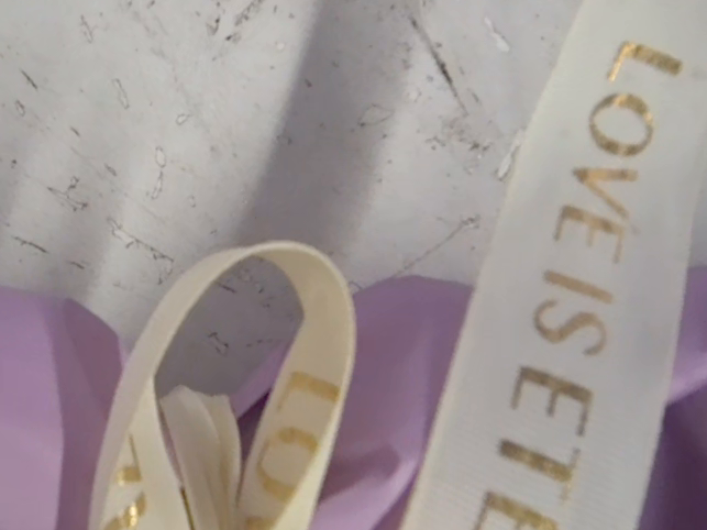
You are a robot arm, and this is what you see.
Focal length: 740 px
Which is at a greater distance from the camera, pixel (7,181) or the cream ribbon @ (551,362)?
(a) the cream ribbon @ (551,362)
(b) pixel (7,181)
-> (b) pixel (7,181)
